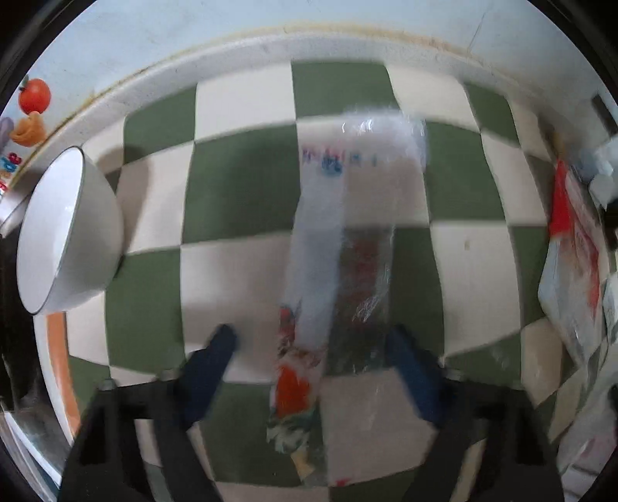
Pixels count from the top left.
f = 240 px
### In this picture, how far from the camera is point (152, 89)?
Point (152, 89) sits about 14.5 cm away.

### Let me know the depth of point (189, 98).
Estimated at 15.5 cm.

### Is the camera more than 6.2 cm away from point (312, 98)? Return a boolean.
True

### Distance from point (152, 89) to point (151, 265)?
The distance is about 17.6 cm.

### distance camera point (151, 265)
It's 13.5 cm away.

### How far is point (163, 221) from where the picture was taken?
It's about 13.9 cm away.

